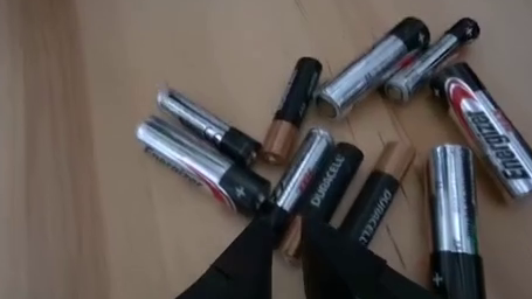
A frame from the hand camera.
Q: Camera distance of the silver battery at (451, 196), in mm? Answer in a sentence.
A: The z-distance from the camera to the silver battery at (451, 196) is 111 millimetres.
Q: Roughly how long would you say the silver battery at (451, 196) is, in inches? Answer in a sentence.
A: The longest visible dimension of the silver battery at (451, 196) is 1.3 inches.
